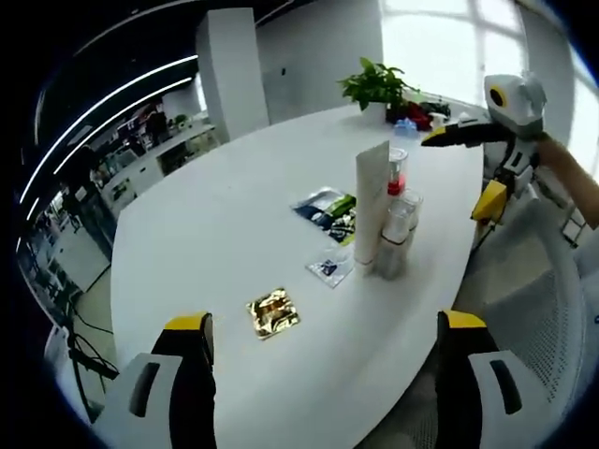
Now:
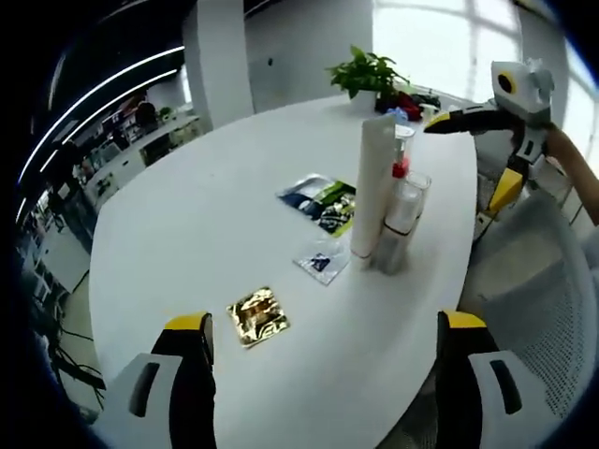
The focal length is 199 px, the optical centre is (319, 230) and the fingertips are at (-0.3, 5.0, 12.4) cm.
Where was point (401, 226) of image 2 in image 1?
[397, 238]
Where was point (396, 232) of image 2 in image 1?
[392, 242]
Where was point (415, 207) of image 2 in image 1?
[406, 221]
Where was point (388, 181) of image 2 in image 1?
[384, 199]
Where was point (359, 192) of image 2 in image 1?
[358, 209]
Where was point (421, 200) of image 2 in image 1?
[414, 215]
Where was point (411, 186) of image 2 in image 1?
[404, 203]
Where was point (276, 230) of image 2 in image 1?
[290, 239]
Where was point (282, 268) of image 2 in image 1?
[294, 273]
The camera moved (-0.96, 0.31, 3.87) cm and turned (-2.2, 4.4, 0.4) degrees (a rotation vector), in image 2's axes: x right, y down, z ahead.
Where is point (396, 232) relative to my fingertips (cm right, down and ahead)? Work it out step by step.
Same point in image 1: (392, 242)
Lens distortion: small
Without the rotation = (392, 242) rotated by (2.2, -4.4, -0.4) degrees = (375, 234)
Parallax in x = 375 - 396 = -21 px
Pixels from centre = 375 - 319 = 56 px
Depth = (focal length * move right - pixels from centre * move ahead) / parallax = (199 * (-0.96) - 56 * 3.87) / (-21) = (-191.04 - 216.72) / (-21) = -407.76 / (-21) = 19.4 cm
Right of the camera ~ 7.9 cm
Down from the camera ~ 0.2 cm
Offset = (right, down, depth) - fingertips = (7.9, 0.2, 19.4) - (-0.3, 5.0, 12.4) = (8.2, -4.8, 7.0) cm
Between the fingers? no
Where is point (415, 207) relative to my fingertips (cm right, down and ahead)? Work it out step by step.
Same point in image 1: (406, 221)
Lens distortion: small
Without the rotation = (406, 221) rotated by (2.2, -4.4, -0.4) degrees = (388, 213)
Parallax in x = 388 - 415 = -27 px
Pixels from centre = 388 - 319 = 69 px
Depth = (focal length * move right - pixels from centre * move ahead) / parallax = (199 * (-0.96) - 69 * 3.87) / (-27) = (-191.04 - 267.03) / (-27) = -458.07 / (-27) = 17.0 cm
Right of the camera ~ 9.0 cm
Down from the camera ~ -2.2 cm
Offset = (right, down, depth) - fingertips = (9.0, -2.2, 17.0) - (-0.3, 5.0, 12.4) = (9.3, -7.2, 4.6) cm
Between the fingers? no
